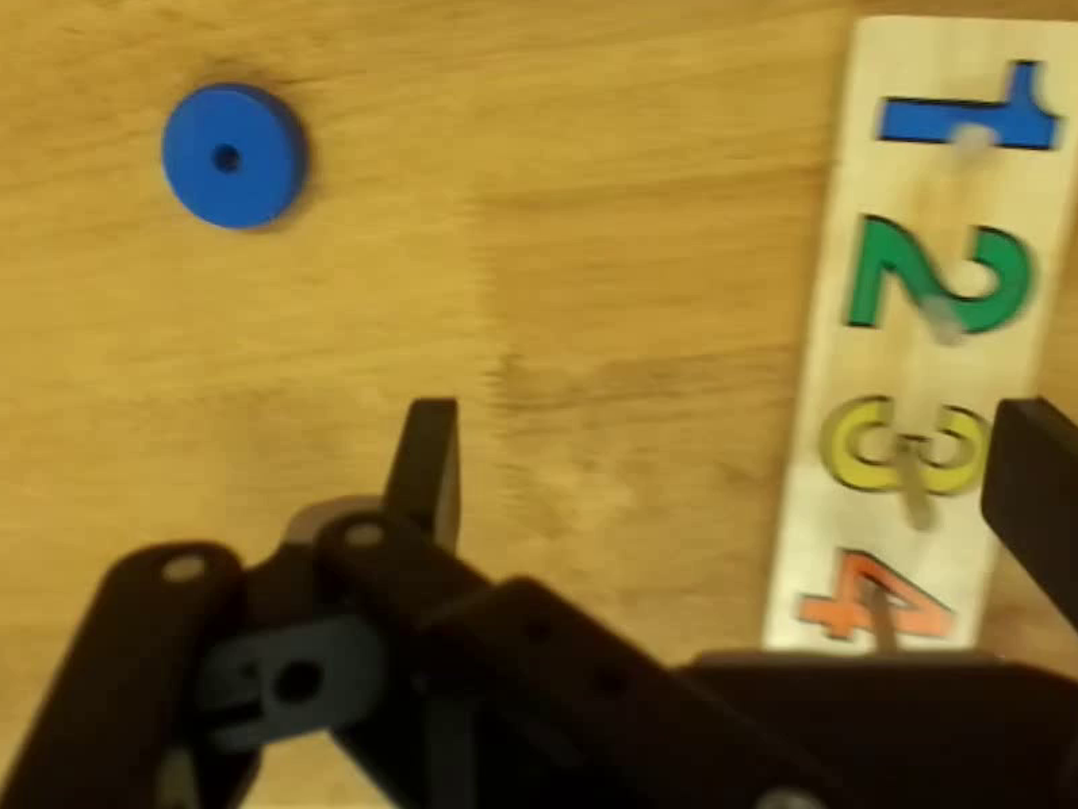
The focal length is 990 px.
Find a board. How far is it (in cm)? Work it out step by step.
Position in the image: (967, 107)
Edges: (810, 315), (1040, 353)
Size in pixels = √((1040 − 810)² + (353 − 315)²) = 233 px
Actual size ≈ 5.6 cm
Distance from the camera = focal length × actual size ÷ size in pixels = 990 × 5.6 ÷ 233 = 23.8 cm
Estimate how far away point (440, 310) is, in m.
0.275
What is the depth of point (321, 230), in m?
0.274
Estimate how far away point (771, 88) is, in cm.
24.2
